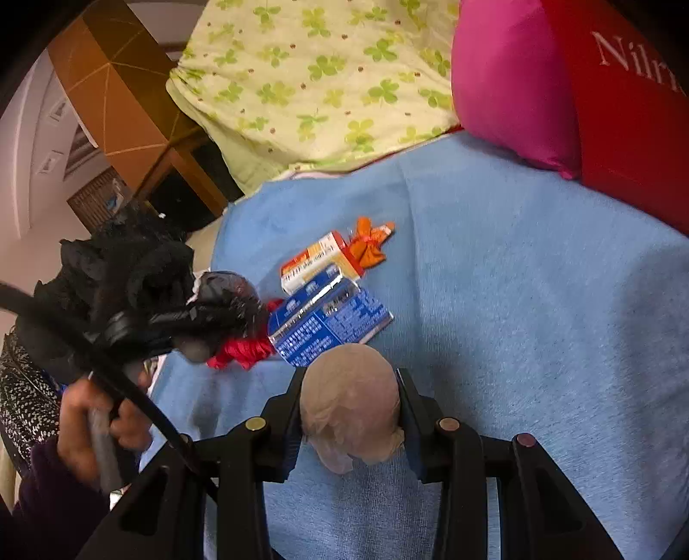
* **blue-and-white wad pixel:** Not in the image
